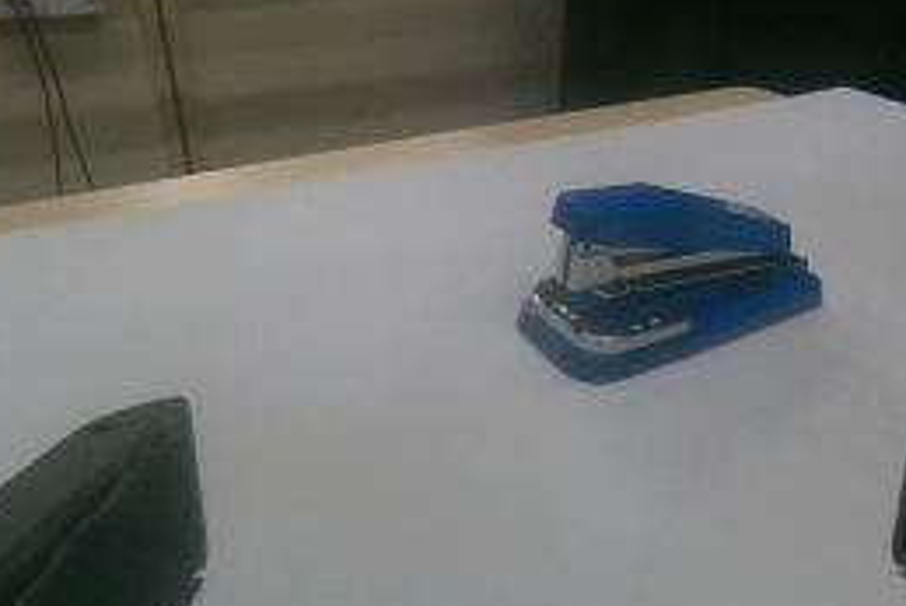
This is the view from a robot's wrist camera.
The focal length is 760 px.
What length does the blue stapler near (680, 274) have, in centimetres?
About 11.0 centimetres, I think.
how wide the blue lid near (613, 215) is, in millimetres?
Looks like 22 millimetres.
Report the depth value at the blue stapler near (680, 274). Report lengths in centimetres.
30.1 centimetres from the camera.
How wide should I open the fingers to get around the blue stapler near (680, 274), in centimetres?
6.7 centimetres wide.
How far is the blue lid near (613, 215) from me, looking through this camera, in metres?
Approximately 0.269 metres.
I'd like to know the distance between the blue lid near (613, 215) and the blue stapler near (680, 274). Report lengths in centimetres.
Estimated: 4.8 centimetres.
